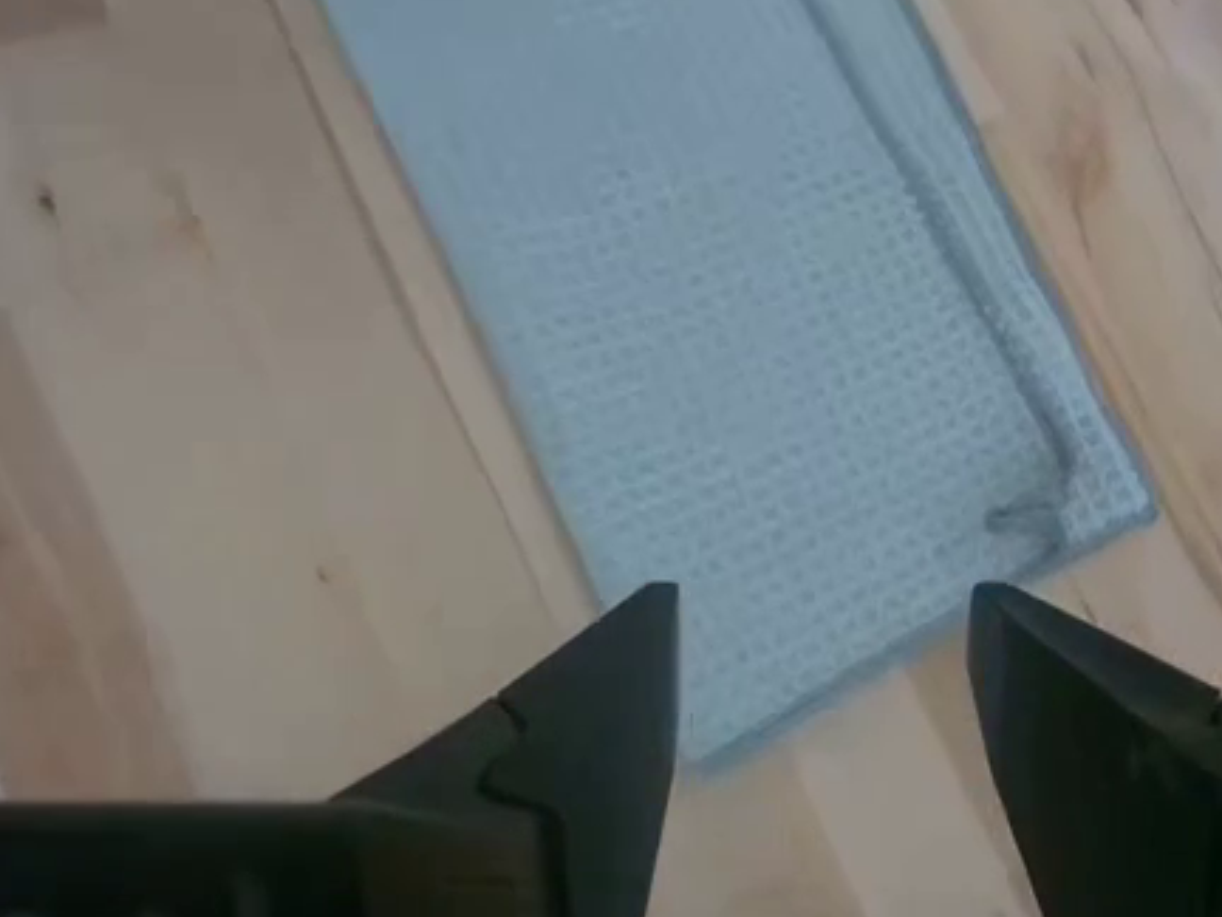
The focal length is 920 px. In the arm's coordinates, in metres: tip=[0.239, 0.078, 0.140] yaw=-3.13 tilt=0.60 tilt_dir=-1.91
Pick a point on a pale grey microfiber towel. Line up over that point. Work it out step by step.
Pale grey microfiber towel: pixel (827, 440)
Spot straight below the gripper: (651, 629)
Error right in the image ≈ 0.055 m
Error up in the image ≈ 0.058 m
Image right, in the arm's axes = (cos(yaw), sin(yaw)) = (cos(-3.13), sin(-3.13)) = (-1.000, -0.012)
Image up, in the arm's axes = (-sin(yaw), cos(yaw)) = (0.012, -1.000)
Move = error right × image right + error up × image up = 0.055 × (-1.000, -0.012) + 0.058 × (0.012, -1.000) = (-0.054, -0.059) m
Target = tip + move = (0.239, 0.078) + (-0.054, -0.059) = (0.185, 0.019) m
Length of the move = √((-0.054)² + (-0.059)²) = 0.080 m
Lined up to begin with (within 0.02 m)? 0.080 ≥ 0.02, so no
